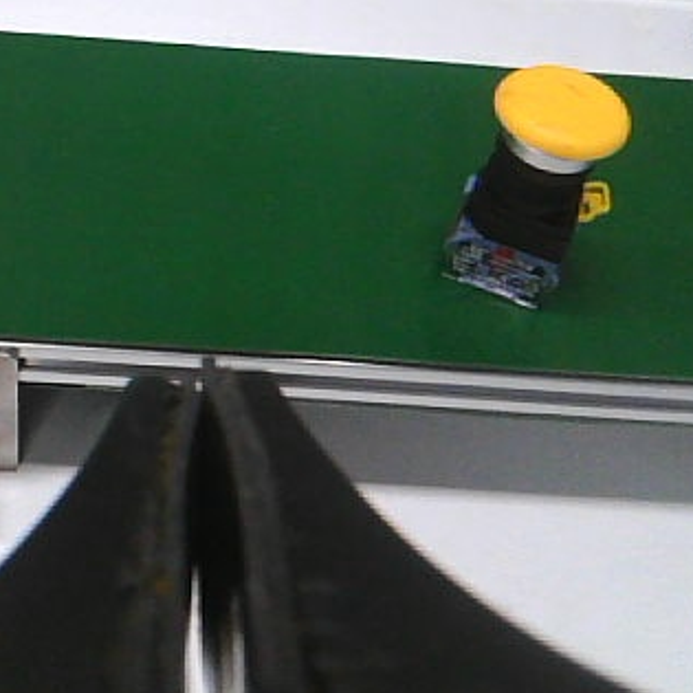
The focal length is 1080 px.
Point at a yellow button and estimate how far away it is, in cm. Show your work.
Position in the image: (559, 111)
Edges: (503, 82), (623, 142)
Size in pixels = sqrt((623 - 503)**2 + (142 - 82)**2) = 134 px
Actual size ~ 3.8 cm
Distance = focal length * actual size / size in pixels = 1080 * 3.8 / 134 = 30.6 cm
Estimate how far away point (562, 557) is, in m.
0.368
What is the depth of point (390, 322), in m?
0.343
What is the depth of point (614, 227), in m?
0.380
